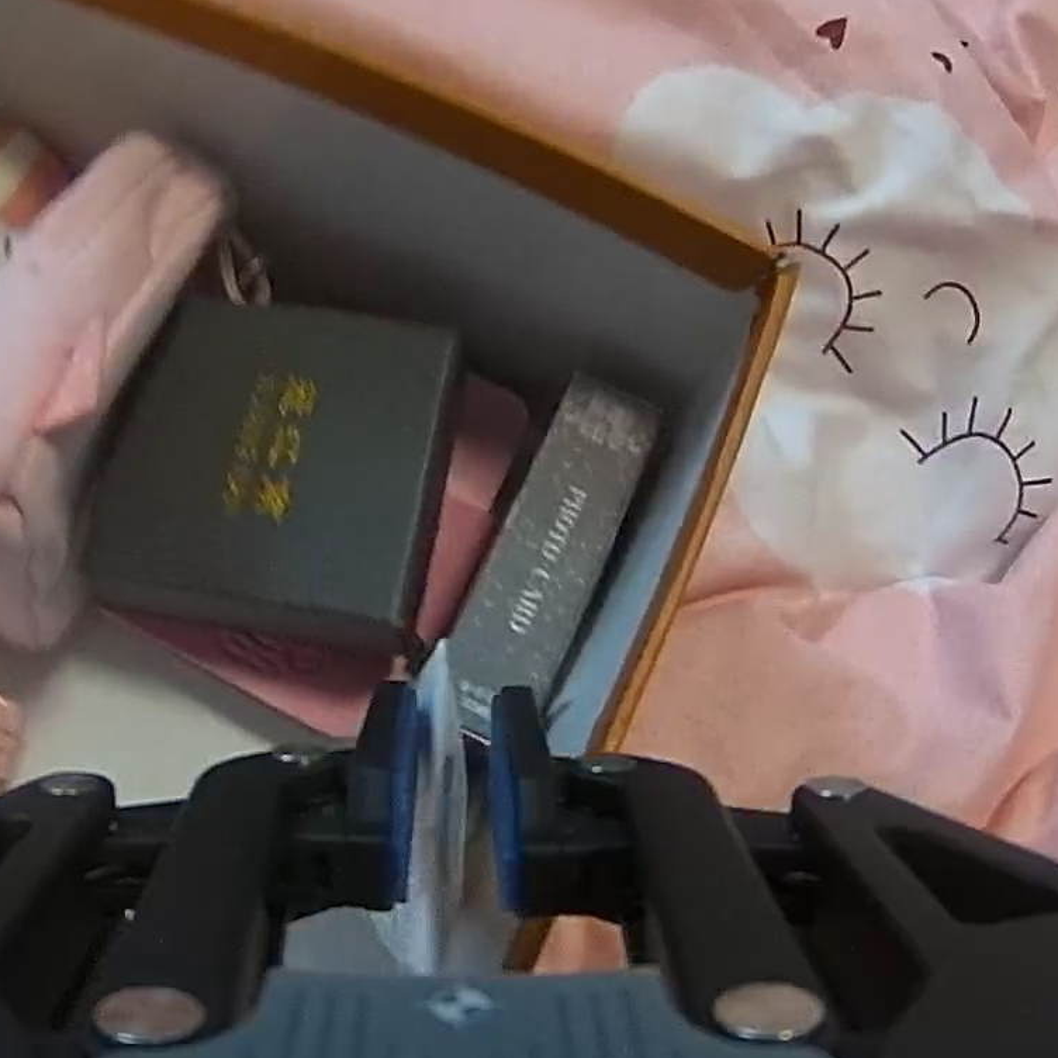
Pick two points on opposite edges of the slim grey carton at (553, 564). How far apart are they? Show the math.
Physical size ≈ 2.4 cm
Edges: (496, 540), (597, 583)
Size in pixels = √((597 − 496)² + (583 − 540)²) = 110 px
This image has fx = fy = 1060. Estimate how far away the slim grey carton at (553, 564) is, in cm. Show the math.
Distance from the camera = focal length × physical size ÷ size in pixels = 1060 × 2.4 ÷ 110 = 23.1 cm
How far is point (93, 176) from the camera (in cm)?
22.0
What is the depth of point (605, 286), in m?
0.23
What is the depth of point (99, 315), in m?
0.20
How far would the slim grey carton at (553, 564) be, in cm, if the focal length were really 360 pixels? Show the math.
Distance from the camera = focal length × physical size ÷ size in pixels = 360 × 2.4 ÷ 110 = 7.9 cm
